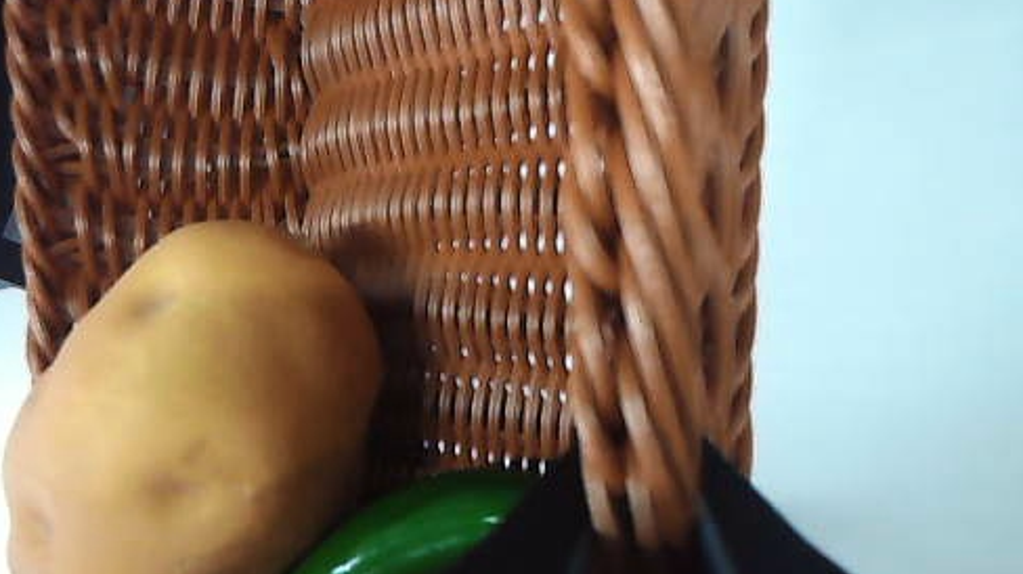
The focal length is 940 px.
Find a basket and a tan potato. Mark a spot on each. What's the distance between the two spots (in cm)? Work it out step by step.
Basket: pixel (426, 19), depth ≈ 20.5 cm
Tan potato: pixel (185, 451), depth ≈ 16.1 cm
Difference across the image ≈ 9.0 cm
Depth difference = 20.5 - 16.1 = 4.4 cm
Total distance = √(difference across the image² + depth difference²) = √(9.0² + 4.4²) = 10.0 cm
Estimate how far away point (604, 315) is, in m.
0.104
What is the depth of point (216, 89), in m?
0.229
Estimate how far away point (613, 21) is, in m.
0.103
